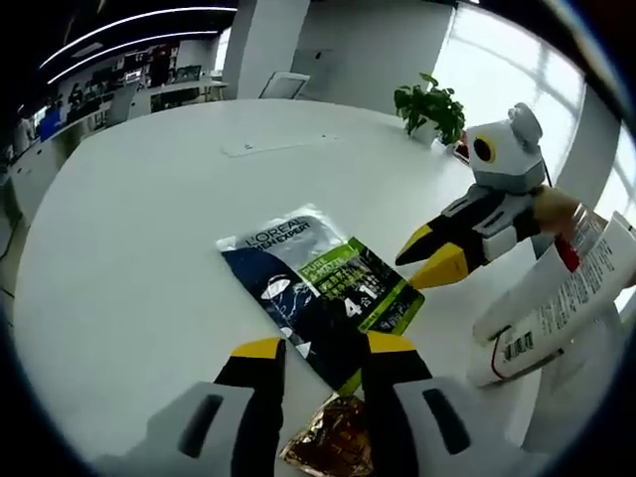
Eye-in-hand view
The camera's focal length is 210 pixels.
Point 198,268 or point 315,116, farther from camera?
point 315,116

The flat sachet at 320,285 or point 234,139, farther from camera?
point 234,139

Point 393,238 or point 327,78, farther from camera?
point 327,78

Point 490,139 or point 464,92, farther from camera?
point 464,92

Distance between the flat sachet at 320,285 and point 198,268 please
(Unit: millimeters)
101mm

